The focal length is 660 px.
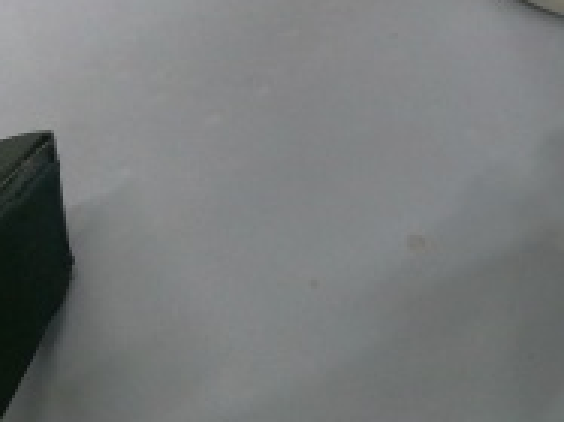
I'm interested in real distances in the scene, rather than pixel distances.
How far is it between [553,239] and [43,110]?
0.292ft

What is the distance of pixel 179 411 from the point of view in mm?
96

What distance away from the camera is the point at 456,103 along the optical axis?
0.12m

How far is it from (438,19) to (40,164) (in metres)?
0.08

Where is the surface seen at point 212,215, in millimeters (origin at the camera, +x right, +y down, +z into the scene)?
(-11, 1, 107)

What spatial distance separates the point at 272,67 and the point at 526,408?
0.228ft

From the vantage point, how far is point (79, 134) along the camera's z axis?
113 millimetres

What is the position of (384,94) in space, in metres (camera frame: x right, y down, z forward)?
(0.018, -0.021, 0.115)

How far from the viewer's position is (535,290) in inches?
4.05

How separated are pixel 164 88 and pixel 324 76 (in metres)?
0.03

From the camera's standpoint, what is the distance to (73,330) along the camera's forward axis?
101 mm

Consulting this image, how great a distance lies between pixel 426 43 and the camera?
0.392 feet

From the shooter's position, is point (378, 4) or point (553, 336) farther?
point (378, 4)

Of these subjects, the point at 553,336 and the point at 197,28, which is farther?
the point at 197,28

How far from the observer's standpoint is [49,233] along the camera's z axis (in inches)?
3.52

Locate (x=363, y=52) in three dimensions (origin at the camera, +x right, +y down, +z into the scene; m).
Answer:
(0.015, -0.029, 0.119)

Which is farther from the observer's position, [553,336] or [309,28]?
[309,28]

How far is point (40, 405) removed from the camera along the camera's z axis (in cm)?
9.7

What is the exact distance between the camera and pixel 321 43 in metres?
0.12

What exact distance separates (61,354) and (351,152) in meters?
0.06
